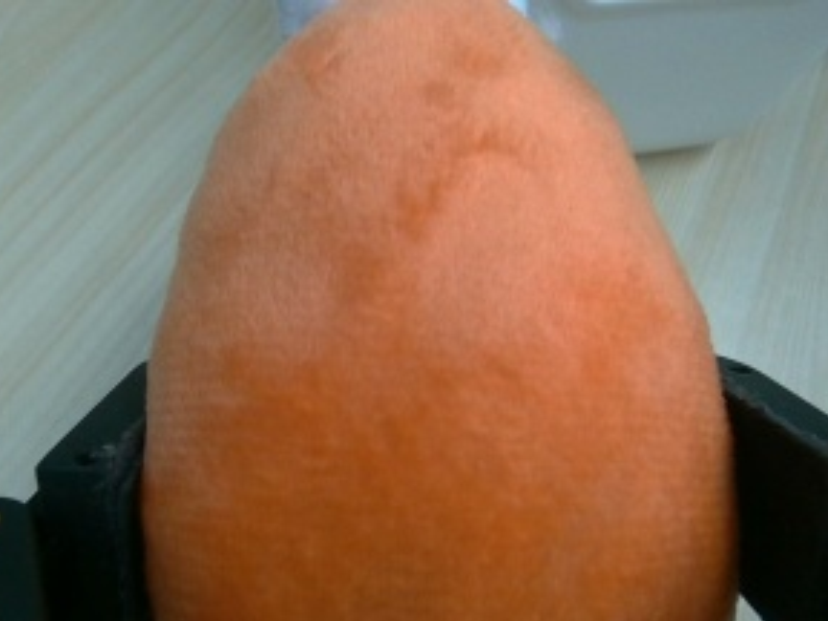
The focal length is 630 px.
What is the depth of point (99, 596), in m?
0.068
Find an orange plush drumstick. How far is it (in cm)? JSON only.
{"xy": [438, 490], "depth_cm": 6.0}
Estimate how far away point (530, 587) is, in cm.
5.9
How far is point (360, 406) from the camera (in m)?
0.061
